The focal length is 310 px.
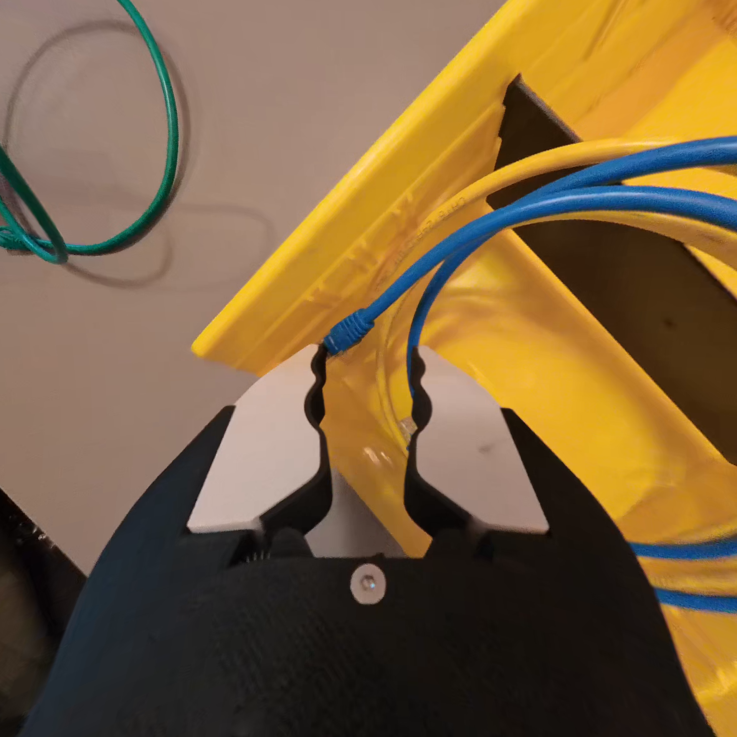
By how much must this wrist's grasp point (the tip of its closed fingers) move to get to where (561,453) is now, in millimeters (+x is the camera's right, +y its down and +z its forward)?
(111, 57, 33)

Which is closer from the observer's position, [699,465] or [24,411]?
[699,465]

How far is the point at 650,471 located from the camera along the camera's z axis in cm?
16.9

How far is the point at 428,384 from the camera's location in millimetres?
102

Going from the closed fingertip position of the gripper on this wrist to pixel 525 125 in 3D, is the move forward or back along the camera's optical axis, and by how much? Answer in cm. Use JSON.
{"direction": "back", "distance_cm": 4.0}

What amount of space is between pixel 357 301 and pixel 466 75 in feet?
0.306

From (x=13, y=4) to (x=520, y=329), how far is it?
1.434 ft

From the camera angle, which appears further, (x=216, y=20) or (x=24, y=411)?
(x=24, y=411)

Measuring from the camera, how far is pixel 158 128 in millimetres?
217

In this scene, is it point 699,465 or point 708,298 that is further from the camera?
point 699,465

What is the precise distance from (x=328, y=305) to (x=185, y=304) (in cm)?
14.2

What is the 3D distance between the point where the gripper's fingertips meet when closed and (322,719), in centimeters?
11.9

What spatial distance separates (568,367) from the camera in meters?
0.173

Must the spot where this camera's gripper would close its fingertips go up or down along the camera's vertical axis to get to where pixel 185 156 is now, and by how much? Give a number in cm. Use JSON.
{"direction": "up", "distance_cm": 13.9}

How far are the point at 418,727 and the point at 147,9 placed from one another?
1.219ft

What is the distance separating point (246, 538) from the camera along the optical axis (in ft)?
0.201

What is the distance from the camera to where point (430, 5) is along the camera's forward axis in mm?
175

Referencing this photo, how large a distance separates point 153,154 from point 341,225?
8.39 inches

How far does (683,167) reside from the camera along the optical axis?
0.072 meters

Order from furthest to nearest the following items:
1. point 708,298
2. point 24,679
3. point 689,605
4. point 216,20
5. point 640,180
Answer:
point 24,679 → point 216,20 → point 640,180 → point 689,605 → point 708,298

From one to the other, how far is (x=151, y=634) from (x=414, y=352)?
10.1 cm

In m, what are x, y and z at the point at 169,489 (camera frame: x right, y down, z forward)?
(-0.044, 0.027, 0.069)

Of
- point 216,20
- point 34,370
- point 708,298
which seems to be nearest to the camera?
point 708,298

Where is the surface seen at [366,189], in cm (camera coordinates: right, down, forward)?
(-0.1, -5.5, 9.5)

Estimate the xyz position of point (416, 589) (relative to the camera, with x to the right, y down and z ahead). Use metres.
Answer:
(0.008, 0.035, 0.049)

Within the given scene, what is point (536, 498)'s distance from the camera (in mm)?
68

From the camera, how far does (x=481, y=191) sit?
107 millimetres
